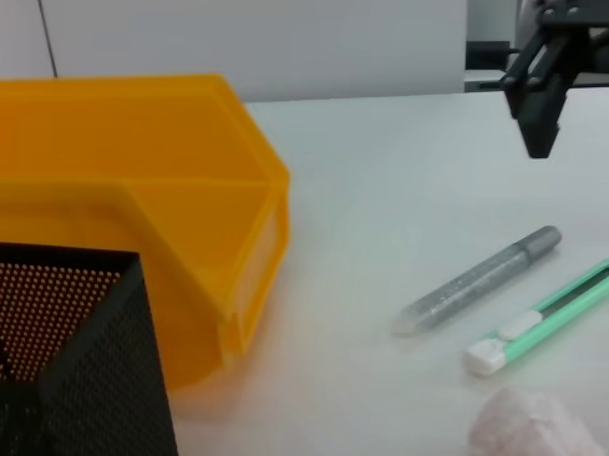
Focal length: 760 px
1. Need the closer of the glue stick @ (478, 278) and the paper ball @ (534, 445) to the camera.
The paper ball is in front.
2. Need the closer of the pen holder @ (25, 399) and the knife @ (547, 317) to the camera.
The pen holder is in front.
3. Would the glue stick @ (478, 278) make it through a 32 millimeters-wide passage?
Yes.
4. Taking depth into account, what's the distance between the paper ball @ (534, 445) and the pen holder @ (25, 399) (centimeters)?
Estimated: 17.9 centimeters.
